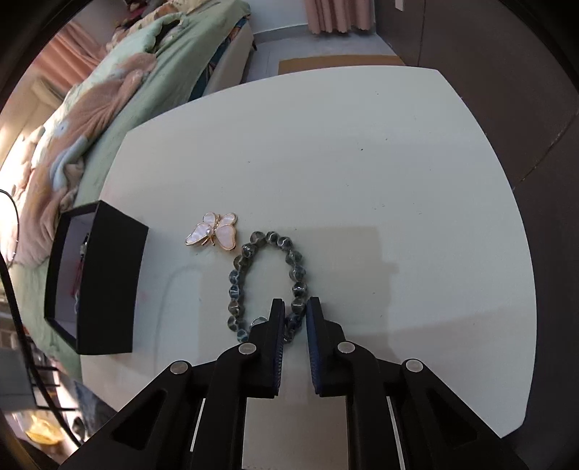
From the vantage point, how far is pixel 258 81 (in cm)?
19.6

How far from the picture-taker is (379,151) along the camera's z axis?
0.461 ft

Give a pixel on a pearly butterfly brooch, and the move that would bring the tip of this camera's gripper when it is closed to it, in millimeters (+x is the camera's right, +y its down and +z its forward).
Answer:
[214,234], offset (-56, -47, 21)

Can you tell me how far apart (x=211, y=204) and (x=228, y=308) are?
79mm

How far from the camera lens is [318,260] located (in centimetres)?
13.0

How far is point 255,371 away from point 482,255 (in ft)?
0.472

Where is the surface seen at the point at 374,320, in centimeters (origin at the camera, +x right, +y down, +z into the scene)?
(4.5, 3.9, 11.3)

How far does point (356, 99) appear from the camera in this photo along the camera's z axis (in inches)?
6.25

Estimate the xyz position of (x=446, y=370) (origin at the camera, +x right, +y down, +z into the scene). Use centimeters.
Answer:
(8.9, 7.0, 9.2)

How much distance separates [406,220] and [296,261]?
0.238ft

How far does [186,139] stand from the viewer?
0.624 feet

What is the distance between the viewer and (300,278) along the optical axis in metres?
0.128

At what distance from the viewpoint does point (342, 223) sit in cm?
13.3

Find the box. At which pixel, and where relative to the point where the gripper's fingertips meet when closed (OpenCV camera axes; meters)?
[108, 274], offset (-0.141, -0.018, -0.003)

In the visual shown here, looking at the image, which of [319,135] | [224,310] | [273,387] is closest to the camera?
[273,387]

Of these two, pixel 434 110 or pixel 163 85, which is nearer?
pixel 434 110

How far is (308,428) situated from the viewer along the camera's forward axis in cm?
10.1

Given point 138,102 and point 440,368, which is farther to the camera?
point 138,102

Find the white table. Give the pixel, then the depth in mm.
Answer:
[344,173], 142 mm

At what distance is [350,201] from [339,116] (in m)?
0.082

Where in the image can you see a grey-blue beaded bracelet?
(237, 282)
